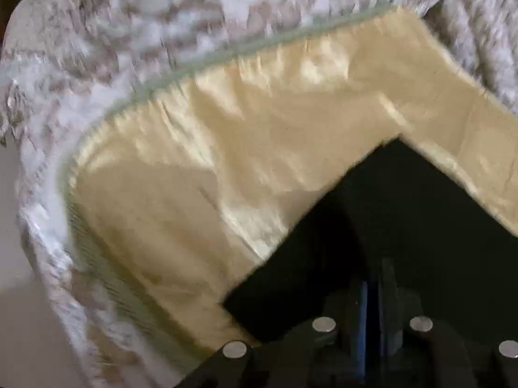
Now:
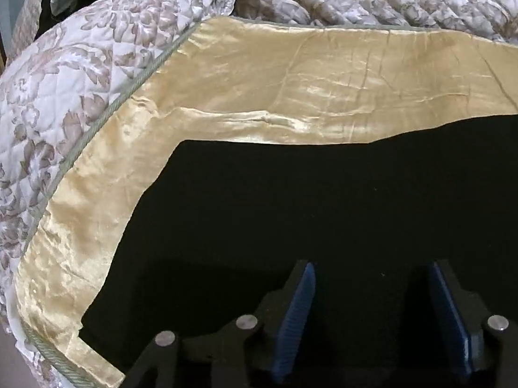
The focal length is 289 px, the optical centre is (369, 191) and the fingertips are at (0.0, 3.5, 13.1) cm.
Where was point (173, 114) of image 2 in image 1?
[369, 92]
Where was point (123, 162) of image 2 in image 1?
[298, 102]
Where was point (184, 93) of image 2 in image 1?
[374, 73]
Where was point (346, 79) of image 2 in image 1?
[500, 163]
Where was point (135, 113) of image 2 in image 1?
[324, 56]
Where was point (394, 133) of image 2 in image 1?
out of view
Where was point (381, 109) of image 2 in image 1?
out of view
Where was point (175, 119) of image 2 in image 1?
[373, 101]
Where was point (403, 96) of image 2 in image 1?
out of view
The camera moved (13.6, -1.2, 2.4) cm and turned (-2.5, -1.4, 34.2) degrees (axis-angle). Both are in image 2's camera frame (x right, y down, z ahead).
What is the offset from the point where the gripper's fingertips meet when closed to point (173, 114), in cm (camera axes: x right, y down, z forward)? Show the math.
In image 1: (369, 92)
Lens distortion: too large to triangulate
Estimated depth ≈ 21.9 cm
Right of the camera ≈ -18.5 cm
Down from the camera ≈ -7.2 cm
Offset = (right, down, depth) - fingertips = (-18.5, -7.2, 21.9) - (0.0, 3.5, 13.1) = (-18.5, -10.7, 8.8) cm
Between the fingers? no
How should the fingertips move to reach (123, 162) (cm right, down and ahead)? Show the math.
In image 1: (298, 102)
Lens distortion: too large to triangulate
Estimated depth ≈ 17.8 cm
Right of the camera ≈ -20.9 cm
Down from the camera ≈ -2.4 cm
Offset = (right, down, depth) - fingertips = (-20.9, -2.4, 17.8) - (0.0, 3.5, 13.1) = (-20.9, -5.9, 4.7) cm
Between the fingers? no
